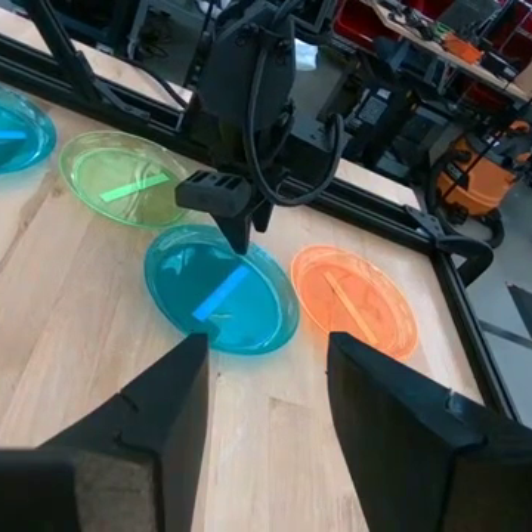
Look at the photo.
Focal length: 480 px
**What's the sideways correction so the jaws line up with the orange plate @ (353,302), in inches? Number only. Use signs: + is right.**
5

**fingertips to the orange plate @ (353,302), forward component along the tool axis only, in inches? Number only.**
15

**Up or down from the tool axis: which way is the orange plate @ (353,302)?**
down

